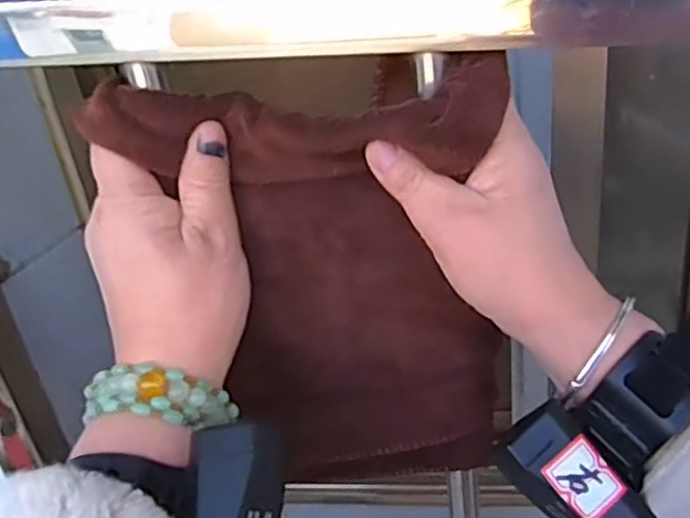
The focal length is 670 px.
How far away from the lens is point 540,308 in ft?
0.874

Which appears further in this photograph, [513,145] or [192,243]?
[192,243]

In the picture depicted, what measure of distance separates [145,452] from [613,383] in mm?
190

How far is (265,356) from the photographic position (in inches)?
13.88

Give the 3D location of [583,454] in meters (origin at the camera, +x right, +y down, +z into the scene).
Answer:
(0.095, 0.078, 0.253)

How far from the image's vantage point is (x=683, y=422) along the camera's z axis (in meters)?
0.247

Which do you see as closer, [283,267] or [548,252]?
[548,252]

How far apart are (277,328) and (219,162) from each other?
84 mm

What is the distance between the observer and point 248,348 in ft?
1.150

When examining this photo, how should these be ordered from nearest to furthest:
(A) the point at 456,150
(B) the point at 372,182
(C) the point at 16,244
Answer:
(A) the point at 456,150, (B) the point at 372,182, (C) the point at 16,244

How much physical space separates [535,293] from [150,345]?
164 millimetres

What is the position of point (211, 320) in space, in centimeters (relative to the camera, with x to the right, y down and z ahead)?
(-5.5, 2.7, 30.6)

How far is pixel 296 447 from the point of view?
1.212 ft

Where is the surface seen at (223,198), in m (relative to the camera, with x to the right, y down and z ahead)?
(-0.052, -0.027, 0.321)

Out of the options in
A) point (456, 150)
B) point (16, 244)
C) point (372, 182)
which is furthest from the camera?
point (16, 244)

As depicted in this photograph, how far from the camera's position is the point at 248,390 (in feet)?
1.180

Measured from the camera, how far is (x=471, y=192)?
271 mm

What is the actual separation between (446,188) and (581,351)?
88 millimetres

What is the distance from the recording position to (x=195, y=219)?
1.021 ft

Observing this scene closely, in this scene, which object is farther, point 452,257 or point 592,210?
point 592,210

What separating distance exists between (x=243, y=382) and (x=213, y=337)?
6.0 cm

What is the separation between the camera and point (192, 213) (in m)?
0.312

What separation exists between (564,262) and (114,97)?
0.664 feet
